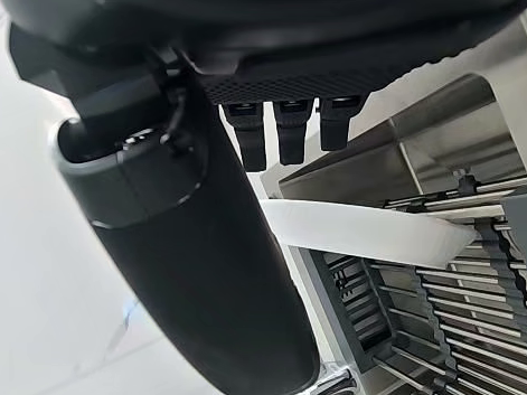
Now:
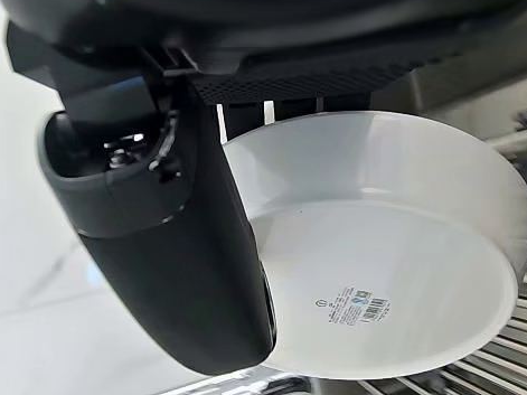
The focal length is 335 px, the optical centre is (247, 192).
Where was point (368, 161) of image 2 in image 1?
[359, 238]
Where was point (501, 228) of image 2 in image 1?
[448, 261]
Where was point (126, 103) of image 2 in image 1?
on the gripper
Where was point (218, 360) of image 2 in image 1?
on the gripper
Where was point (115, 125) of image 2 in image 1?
on the gripper
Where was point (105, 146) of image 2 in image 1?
on the gripper
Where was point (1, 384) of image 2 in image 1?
out of view
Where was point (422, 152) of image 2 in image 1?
[390, 226]
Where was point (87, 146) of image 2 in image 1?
on the gripper
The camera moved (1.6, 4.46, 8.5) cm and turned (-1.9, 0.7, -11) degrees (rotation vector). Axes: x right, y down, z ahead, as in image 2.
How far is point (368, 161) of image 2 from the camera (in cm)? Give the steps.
In image 1: (359, 238)
Lens distortion: small
Corrected for the turn = (359, 238) rotated by (1.9, -0.7, 11) degrees = (344, 247)
Parallax in y = 247 - 161 = 86 px
Pixels from centre = 247 - 192 = 55 px
Depth = (focal length * move down - pixels from centre * move ahead) / parallax = (335 * 4.46 - 55 * 8.5) / 86 = (1494.1 - 467.5) / 86 = 1026.6 / 86 = 11.9 cm
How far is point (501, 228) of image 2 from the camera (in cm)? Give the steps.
In image 1: (448, 261)
Lens distortion: small
Corrected for the turn = (448, 261) rotated by (1.9, -0.7, 11) degrees = (425, 285)
Parallax in x = 425 - 501 = -76 px
Pixels from centre = 425 - 247 = 178 px
Depth = (focal length * move right - pixels from centre * move ahead) / parallax = (335 * 1.6 - 178 * 8.5) / (-76) = (536 - 1513) / (-76) = -977 / (-76) = 12.9 cm
